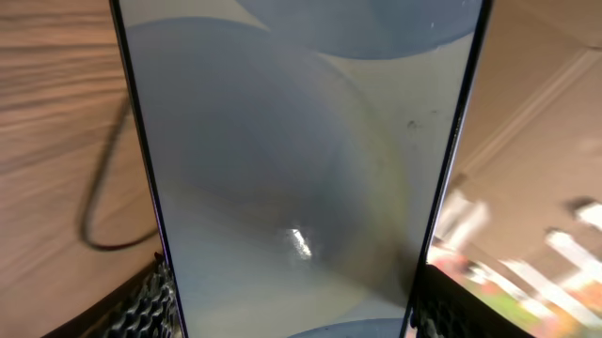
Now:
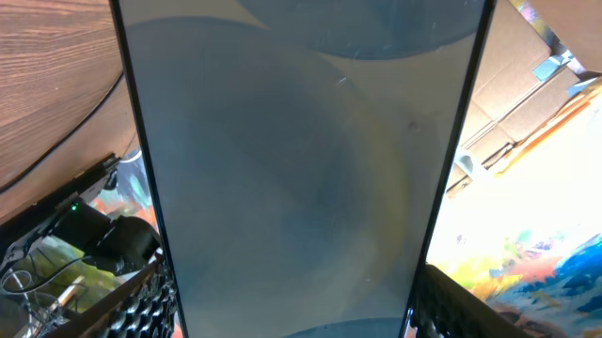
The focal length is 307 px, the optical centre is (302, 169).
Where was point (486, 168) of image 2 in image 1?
out of view
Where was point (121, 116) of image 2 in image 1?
hidden
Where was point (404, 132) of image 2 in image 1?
moved
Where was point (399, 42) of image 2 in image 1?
moved
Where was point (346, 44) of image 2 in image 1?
moved
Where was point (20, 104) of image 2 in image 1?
hidden
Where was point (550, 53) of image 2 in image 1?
out of view
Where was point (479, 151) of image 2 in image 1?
out of view
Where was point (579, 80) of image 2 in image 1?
out of view
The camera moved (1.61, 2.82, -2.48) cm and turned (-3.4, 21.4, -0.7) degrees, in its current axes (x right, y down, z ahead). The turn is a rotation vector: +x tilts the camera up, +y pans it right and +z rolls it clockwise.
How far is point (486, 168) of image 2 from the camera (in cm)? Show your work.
Same point in image 1: out of view, so can't triangulate
Estimated depth: about 97.3 cm
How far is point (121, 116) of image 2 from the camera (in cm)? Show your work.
Same point in image 1: hidden, so can't triangulate
Estimated depth: about 50.4 cm
